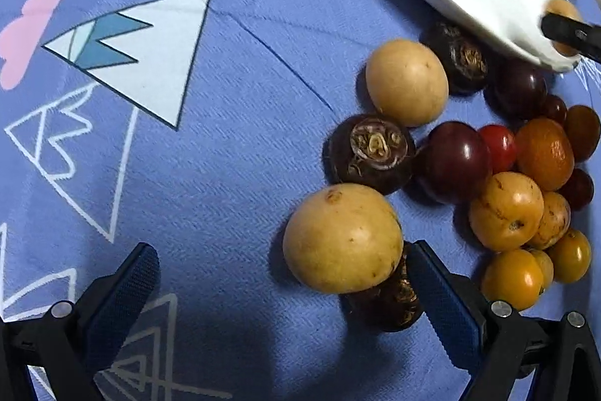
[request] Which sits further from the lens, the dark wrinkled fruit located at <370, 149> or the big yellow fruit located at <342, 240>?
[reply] The dark wrinkled fruit.
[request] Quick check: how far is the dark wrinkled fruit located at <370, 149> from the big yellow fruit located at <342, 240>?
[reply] About 0.05 metres.
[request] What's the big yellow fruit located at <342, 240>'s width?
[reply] About 0.04 metres.
